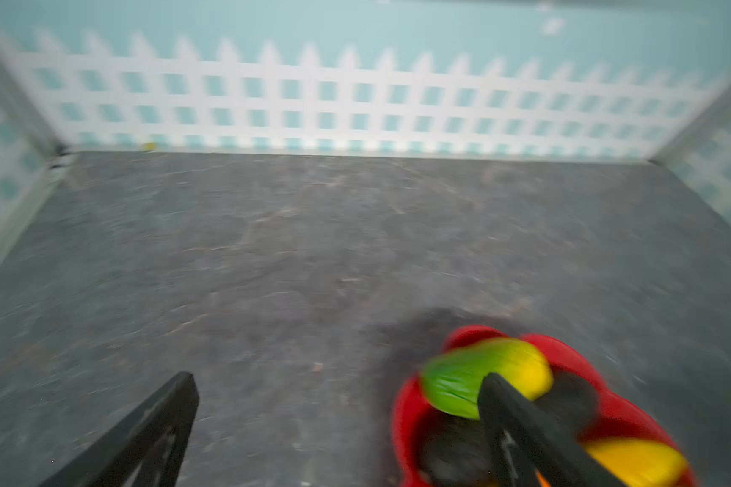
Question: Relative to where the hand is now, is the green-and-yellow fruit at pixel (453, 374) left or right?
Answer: Hmm, right.

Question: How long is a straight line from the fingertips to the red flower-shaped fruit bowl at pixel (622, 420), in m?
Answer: The gap is 0.338 metres.

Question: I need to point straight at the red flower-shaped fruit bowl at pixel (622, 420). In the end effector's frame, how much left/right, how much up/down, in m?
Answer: Move the gripper 0.271 metres right and 0.178 metres down.

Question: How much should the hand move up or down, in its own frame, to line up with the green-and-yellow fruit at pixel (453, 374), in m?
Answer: In the gripper's own frame, the vertical correction needed to align with the green-and-yellow fruit at pixel (453, 374) is 0.118 metres down.

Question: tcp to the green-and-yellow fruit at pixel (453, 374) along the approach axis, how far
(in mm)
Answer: Approximately 99 millimetres.

